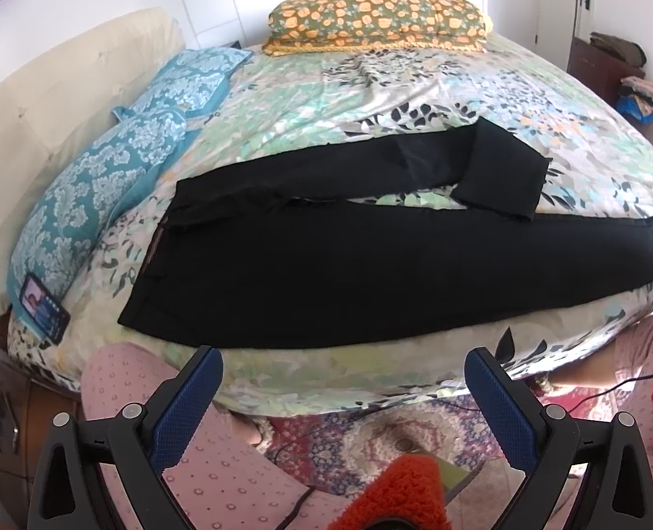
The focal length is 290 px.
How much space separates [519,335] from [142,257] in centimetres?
57.9

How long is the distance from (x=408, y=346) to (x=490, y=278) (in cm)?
12.7

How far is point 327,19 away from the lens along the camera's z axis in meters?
0.808

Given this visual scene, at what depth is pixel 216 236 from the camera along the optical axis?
0.419 meters

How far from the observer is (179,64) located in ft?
3.133

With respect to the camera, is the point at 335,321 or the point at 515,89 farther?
the point at 515,89

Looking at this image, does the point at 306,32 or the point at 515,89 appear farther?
the point at 306,32

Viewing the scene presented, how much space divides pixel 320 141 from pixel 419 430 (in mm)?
670

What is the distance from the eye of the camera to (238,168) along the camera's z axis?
53.9 centimetres

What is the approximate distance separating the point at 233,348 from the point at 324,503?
19.4 centimetres

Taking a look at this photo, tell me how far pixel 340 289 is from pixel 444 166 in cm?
28.1

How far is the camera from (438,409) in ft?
1.918

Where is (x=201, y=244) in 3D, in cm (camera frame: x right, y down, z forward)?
(-19.1, -3.0, 41.6)

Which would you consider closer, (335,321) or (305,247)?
(335,321)

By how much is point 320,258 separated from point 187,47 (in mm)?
1685

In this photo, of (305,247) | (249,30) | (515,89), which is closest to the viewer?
(305,247)

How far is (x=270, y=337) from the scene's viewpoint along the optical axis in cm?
31.1

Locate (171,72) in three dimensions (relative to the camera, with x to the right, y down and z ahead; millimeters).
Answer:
(-664, -800, 897)

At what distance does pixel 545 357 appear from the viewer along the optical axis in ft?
0.875

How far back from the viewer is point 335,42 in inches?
36.43

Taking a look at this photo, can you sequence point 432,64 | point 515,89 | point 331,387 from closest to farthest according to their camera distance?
point 331,387
point 515,89
point 432,64

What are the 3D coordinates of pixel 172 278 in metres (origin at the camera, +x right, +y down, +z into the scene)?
(-0.228, 0.019, 0.388)

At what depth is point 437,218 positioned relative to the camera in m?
0.372
